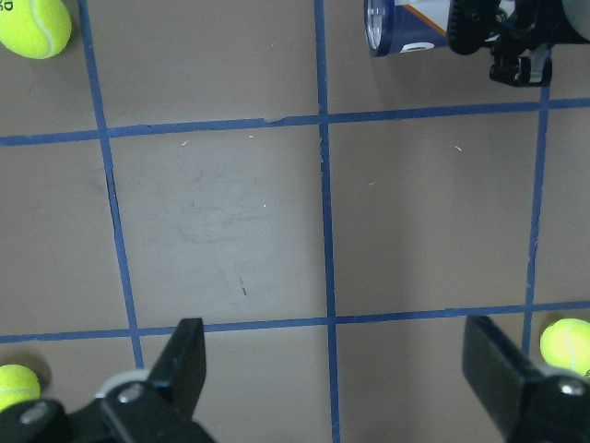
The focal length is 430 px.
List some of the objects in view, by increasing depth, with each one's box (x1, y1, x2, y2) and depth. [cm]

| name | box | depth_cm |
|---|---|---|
| yellow tennis ball | [0, 0, 72, 59] | 39.3 |
| yellow tennis ball | [540, 318, 590, 377] | 49.0 |
| yellow tennis ball | [0, 365, 41, 413] | 50.9 |

